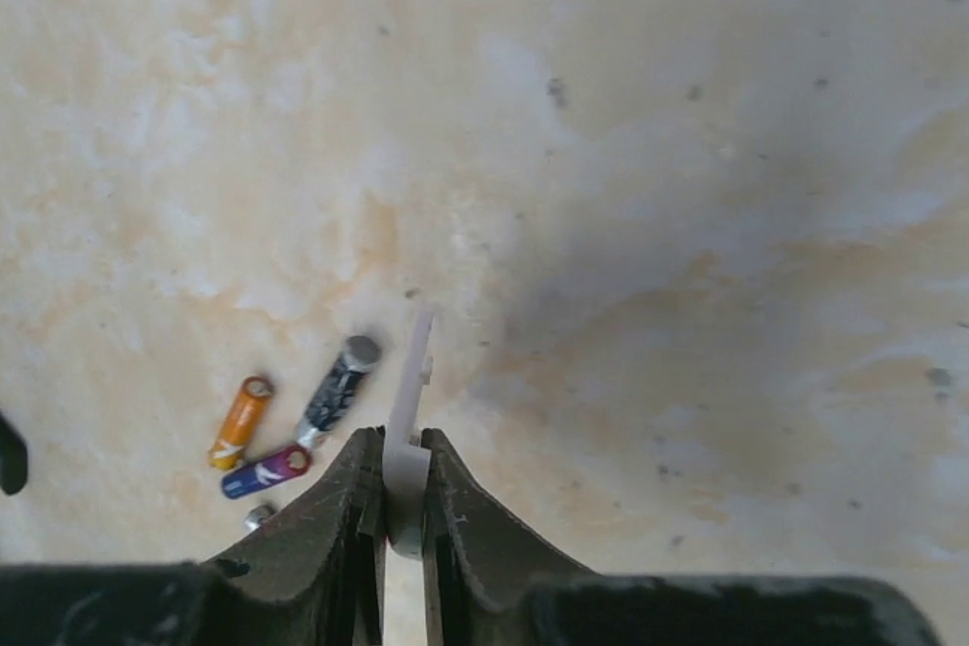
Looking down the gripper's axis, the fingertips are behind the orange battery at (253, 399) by 40 mm.
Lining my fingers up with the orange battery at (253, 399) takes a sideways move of 48 mm to the left.
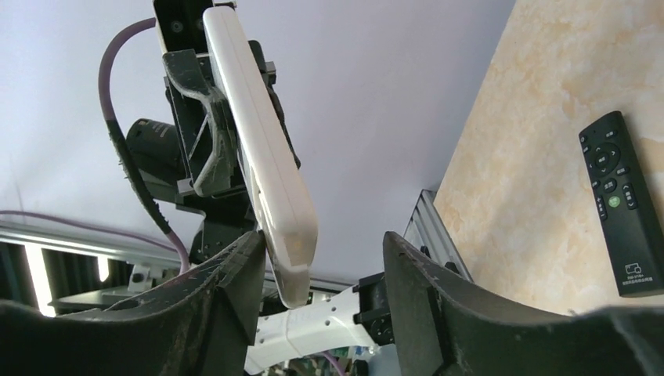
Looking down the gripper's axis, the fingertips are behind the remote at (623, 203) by 80 mm.
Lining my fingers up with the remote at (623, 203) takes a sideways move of 232 mm to the right.
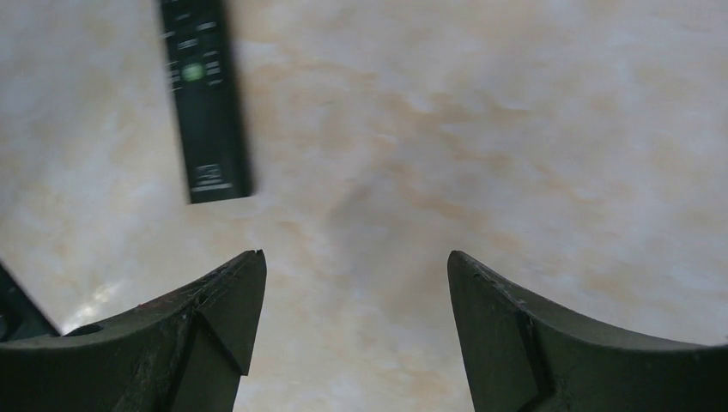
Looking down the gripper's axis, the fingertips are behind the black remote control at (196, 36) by 118 mm.
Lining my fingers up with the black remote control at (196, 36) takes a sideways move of 86 mm to the left.
